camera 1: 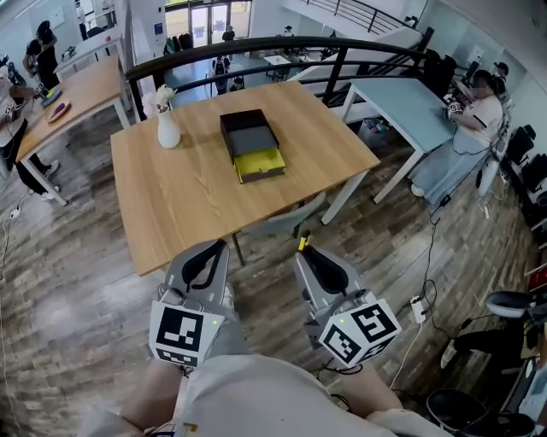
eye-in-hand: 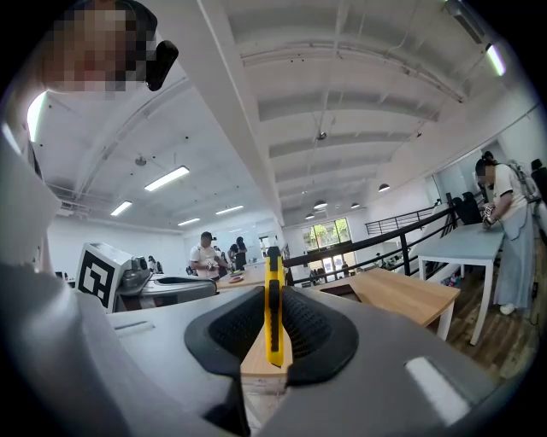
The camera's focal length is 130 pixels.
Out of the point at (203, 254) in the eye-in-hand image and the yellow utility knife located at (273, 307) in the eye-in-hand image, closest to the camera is the yellow utility knife located at (273, 307) in the eye-in-hand image.
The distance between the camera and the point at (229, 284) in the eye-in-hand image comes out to 1.7 m.
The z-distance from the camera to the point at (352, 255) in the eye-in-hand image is 7.8 m.
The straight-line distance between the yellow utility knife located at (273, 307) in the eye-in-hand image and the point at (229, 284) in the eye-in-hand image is 1.9 m.
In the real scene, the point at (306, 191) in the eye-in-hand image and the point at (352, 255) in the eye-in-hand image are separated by 5.6 m, point to point.
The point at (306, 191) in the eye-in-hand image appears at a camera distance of 6.2 m.
